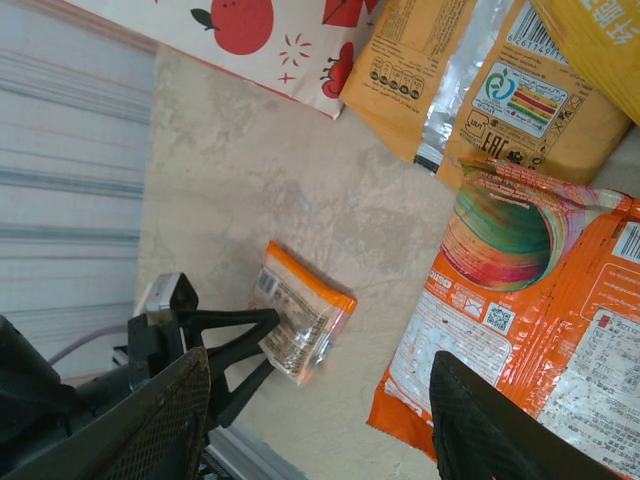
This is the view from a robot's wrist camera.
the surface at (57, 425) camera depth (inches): 10
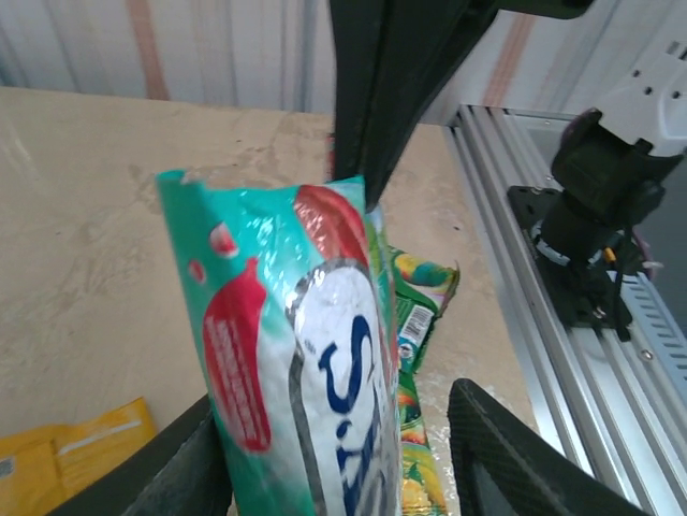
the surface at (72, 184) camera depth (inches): 18
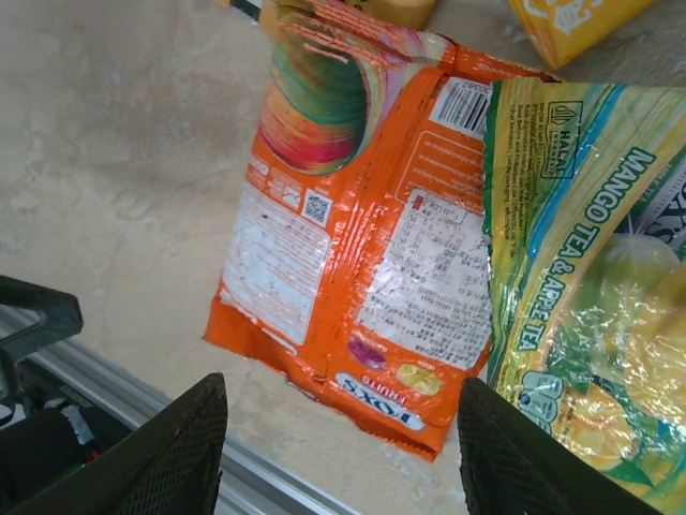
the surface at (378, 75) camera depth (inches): 6
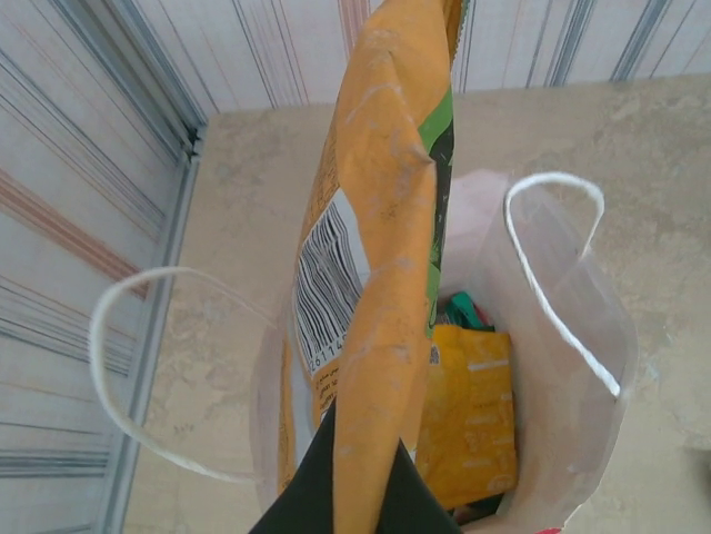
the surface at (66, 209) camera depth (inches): 18
